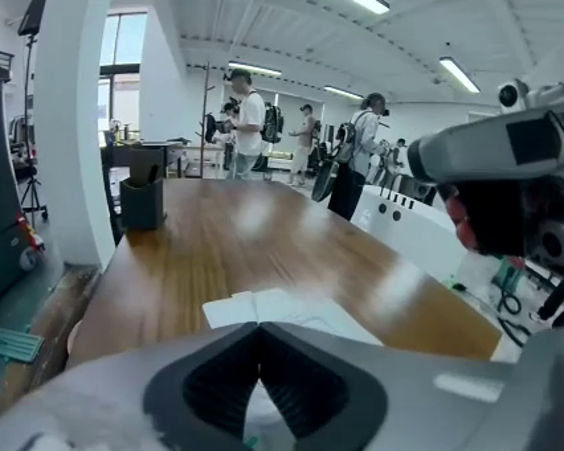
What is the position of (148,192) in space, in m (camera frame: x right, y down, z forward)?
(-0.262, -0.066, 0.339)

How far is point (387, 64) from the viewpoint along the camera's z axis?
2784 mm

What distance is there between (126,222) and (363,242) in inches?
21.30

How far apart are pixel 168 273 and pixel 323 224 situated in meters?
0.411

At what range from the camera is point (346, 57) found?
2.935 metres

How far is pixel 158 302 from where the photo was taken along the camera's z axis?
0.698 feet

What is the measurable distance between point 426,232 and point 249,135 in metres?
1.890

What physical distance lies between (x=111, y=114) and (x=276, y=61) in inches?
175.67

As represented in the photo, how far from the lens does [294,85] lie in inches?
168.29

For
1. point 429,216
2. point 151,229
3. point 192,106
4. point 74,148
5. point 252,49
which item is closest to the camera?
point 151,229

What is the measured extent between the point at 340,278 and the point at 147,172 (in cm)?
43.5

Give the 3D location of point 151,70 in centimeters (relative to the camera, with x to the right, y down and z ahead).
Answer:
(-303.4, -380.9, 344.6)

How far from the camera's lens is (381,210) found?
207.5 centimetres

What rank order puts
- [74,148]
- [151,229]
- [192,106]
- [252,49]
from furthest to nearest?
[192,106], [252,49], [74,148], [151,229]

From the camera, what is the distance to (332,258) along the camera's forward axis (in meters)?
0.393

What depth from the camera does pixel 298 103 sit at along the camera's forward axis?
14.612 ft

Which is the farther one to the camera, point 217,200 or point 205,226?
point 217,200

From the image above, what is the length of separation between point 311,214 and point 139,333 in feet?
1.717

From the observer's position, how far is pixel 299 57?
3261mm

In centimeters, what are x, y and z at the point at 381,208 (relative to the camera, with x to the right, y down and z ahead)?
(106.9, -17.8, 207.0)

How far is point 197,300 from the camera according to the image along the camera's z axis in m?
0.234

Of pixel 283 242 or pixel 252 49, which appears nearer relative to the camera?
pixel 283 242

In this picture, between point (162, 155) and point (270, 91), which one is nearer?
point (162, 155)
